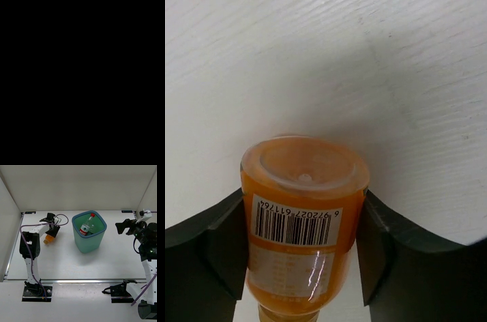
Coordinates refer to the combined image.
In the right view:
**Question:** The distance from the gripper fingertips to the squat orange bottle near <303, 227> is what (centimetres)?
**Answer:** about 4.9 cm

